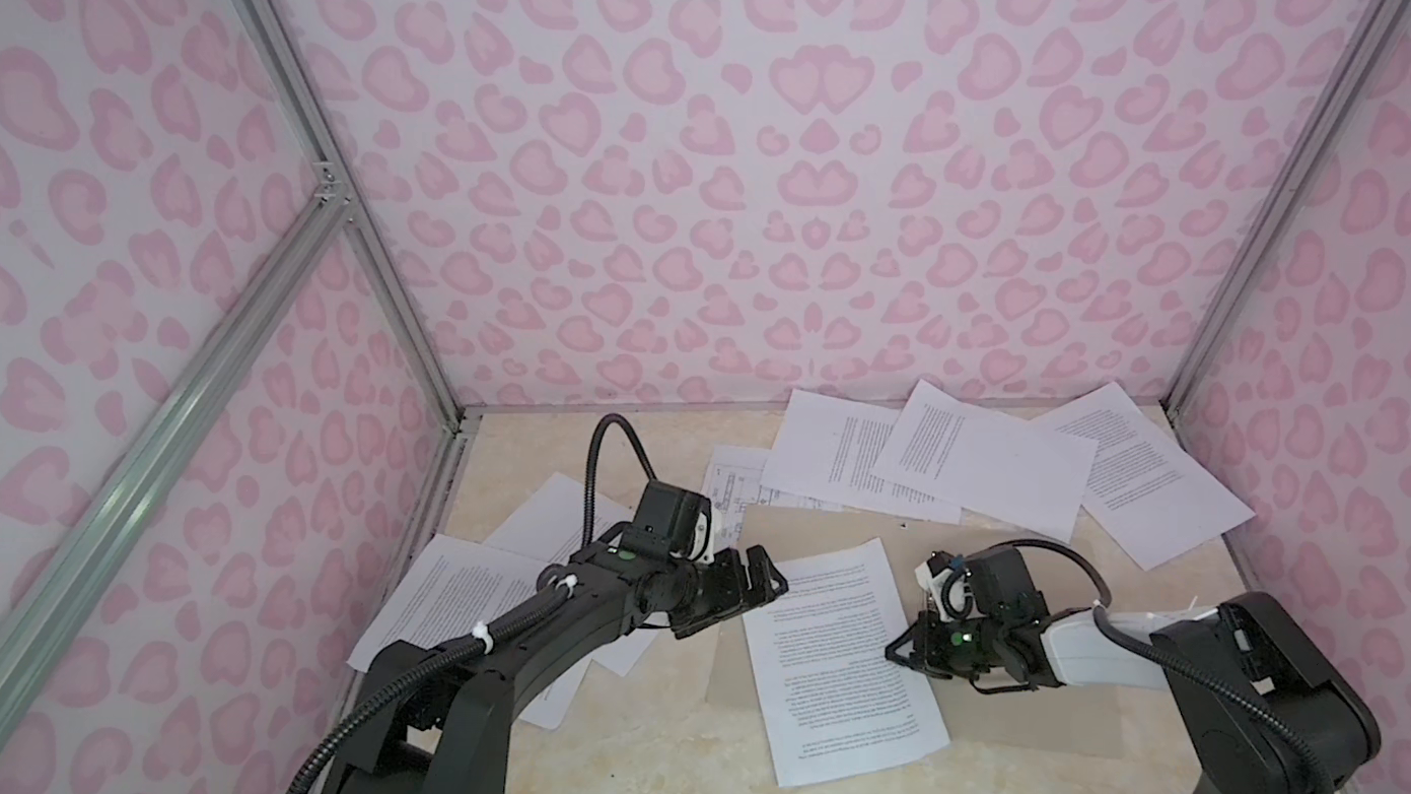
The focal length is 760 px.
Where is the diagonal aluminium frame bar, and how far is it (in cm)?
(284, 258), 84.2 cm
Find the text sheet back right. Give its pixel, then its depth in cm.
(1146, 484), 112.5 cm
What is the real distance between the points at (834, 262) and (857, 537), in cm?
38.8
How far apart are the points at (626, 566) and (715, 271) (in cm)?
55.4
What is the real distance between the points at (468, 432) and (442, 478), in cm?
9.8
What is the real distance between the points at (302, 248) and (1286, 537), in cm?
127.7
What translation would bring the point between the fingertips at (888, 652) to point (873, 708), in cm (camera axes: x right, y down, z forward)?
-2.4, 5.6, -4.4
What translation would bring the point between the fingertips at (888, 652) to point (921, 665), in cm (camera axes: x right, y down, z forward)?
2.1, -1.1, -10.7
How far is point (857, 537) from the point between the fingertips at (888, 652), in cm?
17.4
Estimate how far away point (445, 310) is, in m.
1.123
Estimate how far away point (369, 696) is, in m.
0.472
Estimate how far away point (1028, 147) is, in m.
0.950
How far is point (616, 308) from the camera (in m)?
1.125
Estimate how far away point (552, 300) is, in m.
1.112
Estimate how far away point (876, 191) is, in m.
0.993
